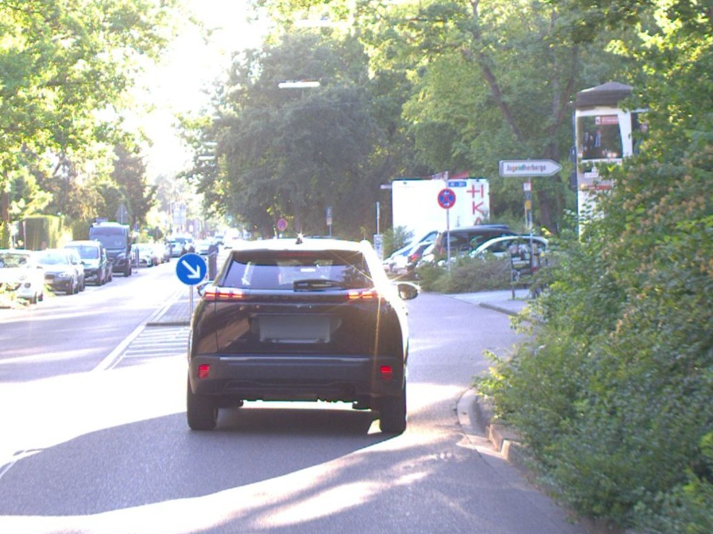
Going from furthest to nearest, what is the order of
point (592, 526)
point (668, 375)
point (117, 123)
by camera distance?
point (117, 123), point (668, 375), point (592, 526)

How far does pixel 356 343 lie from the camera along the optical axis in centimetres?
1783

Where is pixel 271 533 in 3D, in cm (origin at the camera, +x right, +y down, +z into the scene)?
(-45, 138, 1223)

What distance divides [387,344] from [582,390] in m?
3.19

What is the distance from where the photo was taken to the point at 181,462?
1599 centimetres

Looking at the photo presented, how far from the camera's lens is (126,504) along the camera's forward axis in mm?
13502

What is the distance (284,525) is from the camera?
12623 millimetres

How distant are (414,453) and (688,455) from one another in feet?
17.4

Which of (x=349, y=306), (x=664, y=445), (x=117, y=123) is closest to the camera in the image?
(x=664, y=445)

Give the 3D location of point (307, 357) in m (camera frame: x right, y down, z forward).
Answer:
(-0.37, 0.68, 17.73)

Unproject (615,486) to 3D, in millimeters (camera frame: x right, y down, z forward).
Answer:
(1301, 1097, 11848)

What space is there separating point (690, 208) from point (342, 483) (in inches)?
116

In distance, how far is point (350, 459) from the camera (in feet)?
53.7

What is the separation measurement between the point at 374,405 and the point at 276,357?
3.72ft

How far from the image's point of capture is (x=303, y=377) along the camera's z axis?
1768 cm

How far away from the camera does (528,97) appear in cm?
6942

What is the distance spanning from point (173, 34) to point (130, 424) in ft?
126

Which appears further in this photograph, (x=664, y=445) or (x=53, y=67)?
(x=53, y=67)

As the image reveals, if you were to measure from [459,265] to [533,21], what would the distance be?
7.76 meters

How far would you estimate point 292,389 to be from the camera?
58.4ft

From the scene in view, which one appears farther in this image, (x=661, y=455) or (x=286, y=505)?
(x=286, y=505)

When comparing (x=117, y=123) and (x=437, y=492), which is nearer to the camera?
(x=437, y=492)

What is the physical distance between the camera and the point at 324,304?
17791 mm
